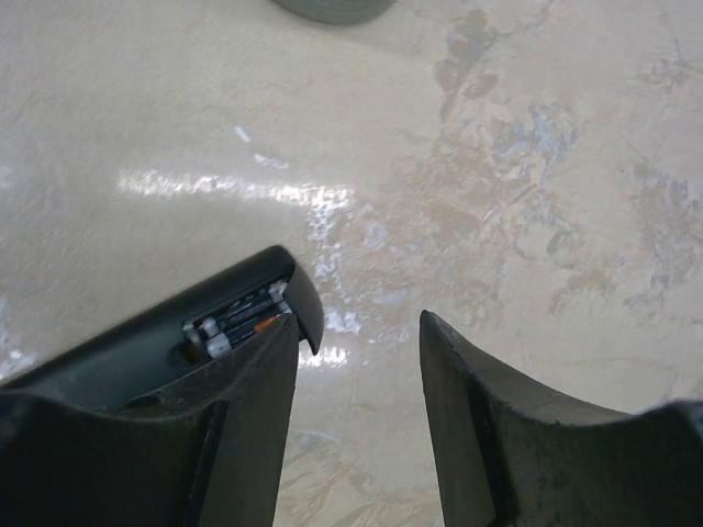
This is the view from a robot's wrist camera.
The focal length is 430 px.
| the point at (57, 261) vs the point at (370, 116) farther | The point at (370, 116). |
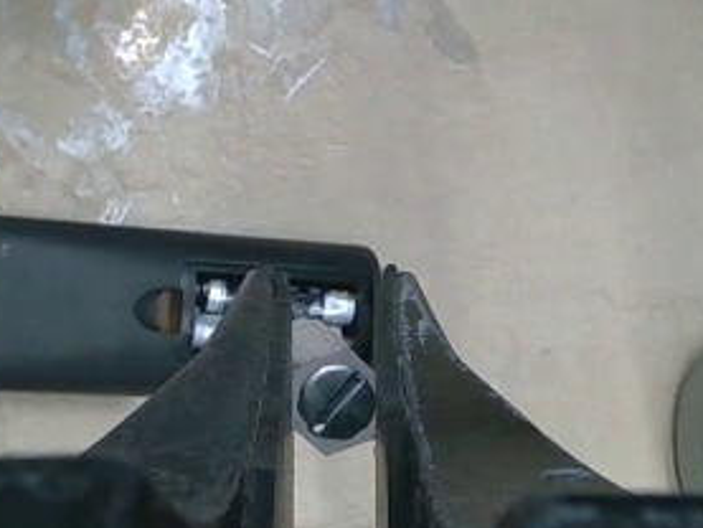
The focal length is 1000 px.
| the point at (133, 262) vs the point at (478, 427) farther | The point at (133, 262). |
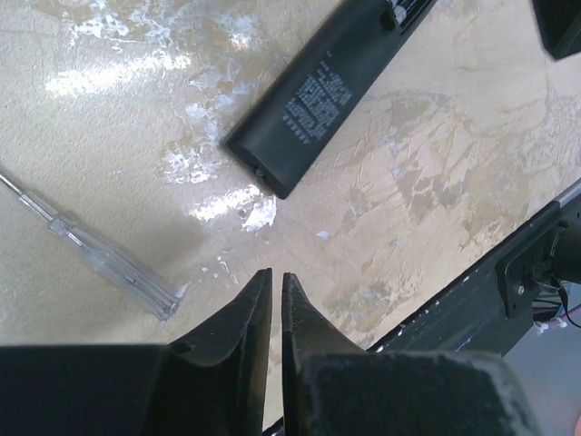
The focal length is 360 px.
| the point at (22, 199) vs the point at (239, 37) farther | The point at (239, 37). |
